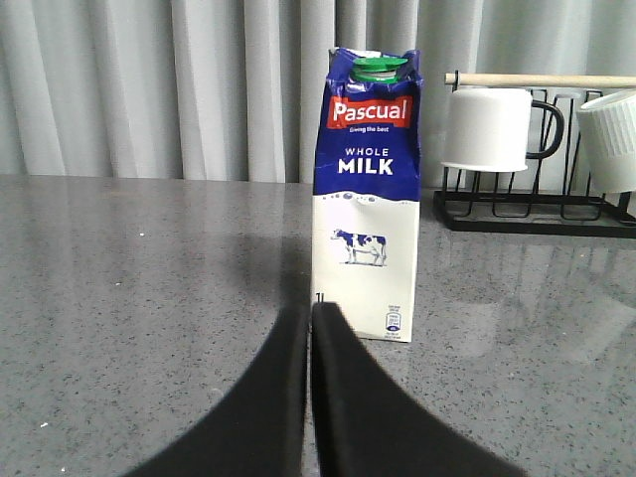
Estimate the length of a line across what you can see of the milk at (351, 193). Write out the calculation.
Actual span ≈ 7.0 cm
Opposite edges: (313, 192), (419, 196)
Apparent span = sqrt((419 - 313)^2 + (196 - 192)^2) = 106 px
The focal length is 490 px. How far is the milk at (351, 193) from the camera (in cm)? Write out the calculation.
Distance from the camera = focal length * actual span / apparent span = 490 * 7.0 / 106 = 32.4 cm
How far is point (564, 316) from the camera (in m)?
0.395
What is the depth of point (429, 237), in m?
0.565
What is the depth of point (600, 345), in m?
0.354
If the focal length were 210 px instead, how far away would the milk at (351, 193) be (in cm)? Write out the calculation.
Distance from the camera = focal length * actual span / apparent span = 210 * 7.0 / 106 = 13.9 cm
